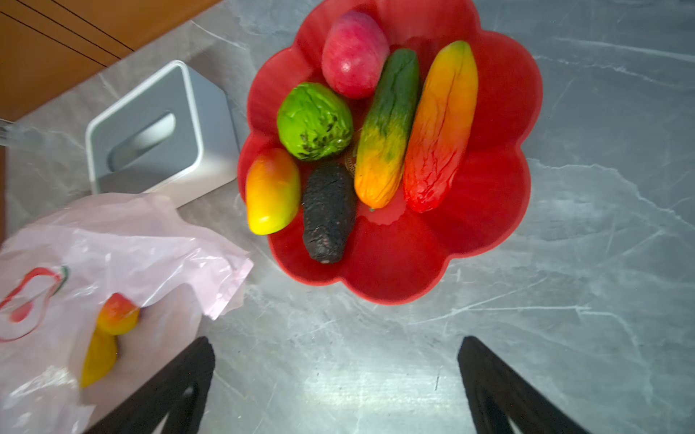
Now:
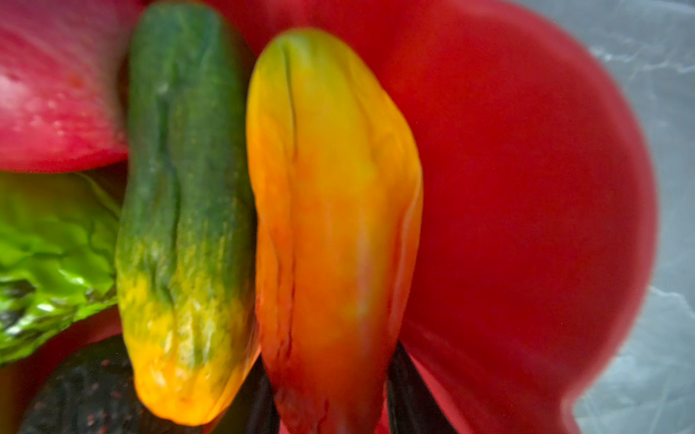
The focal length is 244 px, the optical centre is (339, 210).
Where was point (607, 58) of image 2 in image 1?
[566, 63]
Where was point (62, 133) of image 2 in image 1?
[369, 70]
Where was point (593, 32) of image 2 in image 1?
[559, 53]
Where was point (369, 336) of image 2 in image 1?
[455, 131]
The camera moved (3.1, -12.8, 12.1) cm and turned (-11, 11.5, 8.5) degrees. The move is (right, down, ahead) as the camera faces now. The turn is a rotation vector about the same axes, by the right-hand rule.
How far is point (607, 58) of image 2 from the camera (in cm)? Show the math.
In image 1: (566, 63)
Lens distortion: small, but non-square pixels can throw off triangulation
Depth ≈ 8.7 cm
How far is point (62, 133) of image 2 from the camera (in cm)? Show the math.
In image 1: (369, 70)
Lens distortion: small, but non-square pixels can throw off triangulation
Depth ≈ 5.6 cm
